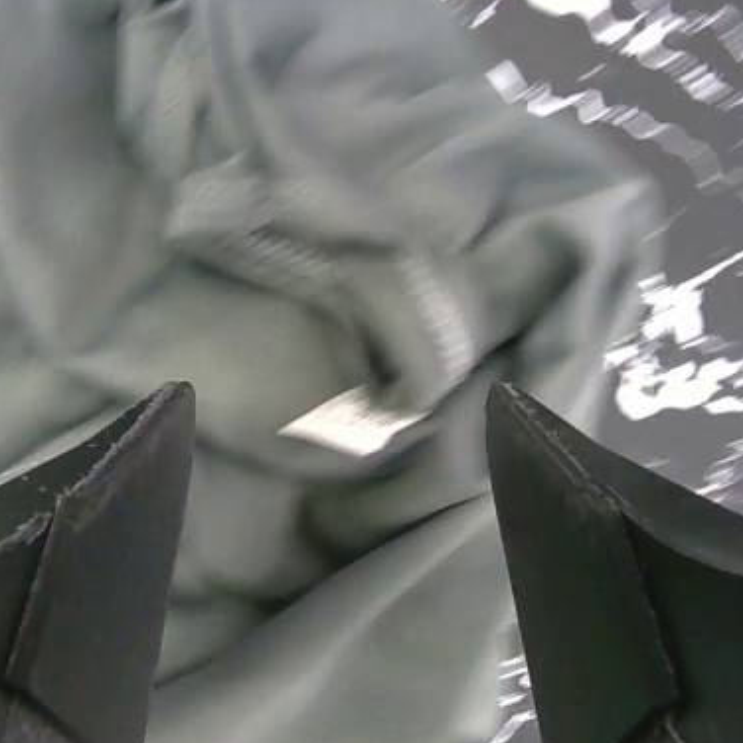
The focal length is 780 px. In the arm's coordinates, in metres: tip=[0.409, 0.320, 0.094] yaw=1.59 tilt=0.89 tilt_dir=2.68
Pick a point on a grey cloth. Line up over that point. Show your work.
Grey cloth: at (103, 155)
Spot straight below the gripper: (251, 367)
Error right in the picture ≈ -0.028 m
Error up in the picture ≈ 0.050 m
Picture right, in the arm's axes = (cos(yaw), sin(yaw)) = (cos(1.59), sin(1.59)) = (-0.019, 1.000)
Picture up, in the arm's axes = (-sin(yaw), cos(yaw)) = (-1.000, -0.019)
Move = error right × picture right + error up × picture up = -0.028 × (-0.019, 1.000) + 0.050 × (-1.000, -0.019) = (-0.049, -0.029) m
Goal = tip + move = (0.409, 0.320) + (-0.049, -0.029) = (0.360, 0.291) m
Distance to move = √((-0.049)² + (-0.029)²) = 0.057 m
Lined up before the move (within 0.02 m)? 0.057 ≥ 0.02, so no
